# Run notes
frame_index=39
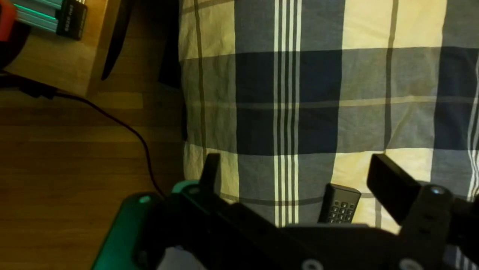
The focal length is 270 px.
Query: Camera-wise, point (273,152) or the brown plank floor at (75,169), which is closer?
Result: point (273,152)
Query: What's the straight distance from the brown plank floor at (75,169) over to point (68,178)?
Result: ~50 mm
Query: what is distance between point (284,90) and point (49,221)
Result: ~1194 mm
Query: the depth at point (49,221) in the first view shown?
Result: ~1130 mm
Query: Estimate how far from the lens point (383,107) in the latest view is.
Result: ~422 mm
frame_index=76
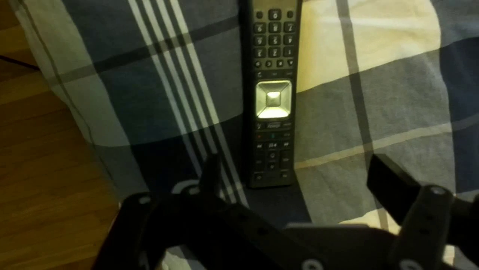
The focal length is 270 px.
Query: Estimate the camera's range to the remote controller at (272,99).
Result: ~249 mm
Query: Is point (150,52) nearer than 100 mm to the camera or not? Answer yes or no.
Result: no
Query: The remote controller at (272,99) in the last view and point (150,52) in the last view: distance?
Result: ~114 mm
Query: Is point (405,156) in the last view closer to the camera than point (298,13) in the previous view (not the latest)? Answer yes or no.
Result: yes
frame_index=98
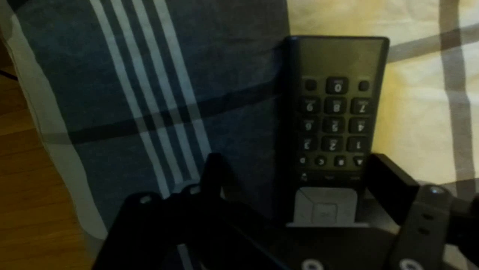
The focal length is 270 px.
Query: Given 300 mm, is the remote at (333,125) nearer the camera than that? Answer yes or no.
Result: yes
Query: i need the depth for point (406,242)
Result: ~77 mm
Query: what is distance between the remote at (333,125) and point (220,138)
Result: ~60 mm
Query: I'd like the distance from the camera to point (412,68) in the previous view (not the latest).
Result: ~263 mm
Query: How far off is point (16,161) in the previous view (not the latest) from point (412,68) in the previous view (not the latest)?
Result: ~1155 mm
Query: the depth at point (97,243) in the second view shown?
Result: ~1077 mm
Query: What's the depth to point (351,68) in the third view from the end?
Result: ~404 mm
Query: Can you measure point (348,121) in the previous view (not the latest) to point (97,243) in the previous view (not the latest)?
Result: ~1133 mm
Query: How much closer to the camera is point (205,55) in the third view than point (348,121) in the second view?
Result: 134 mm
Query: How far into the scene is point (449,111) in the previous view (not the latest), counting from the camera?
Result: ~277 mm
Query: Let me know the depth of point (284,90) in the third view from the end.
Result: ~406 mm
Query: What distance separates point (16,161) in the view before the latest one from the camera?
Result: ~934 mm
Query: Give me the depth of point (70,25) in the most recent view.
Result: ~148 mm
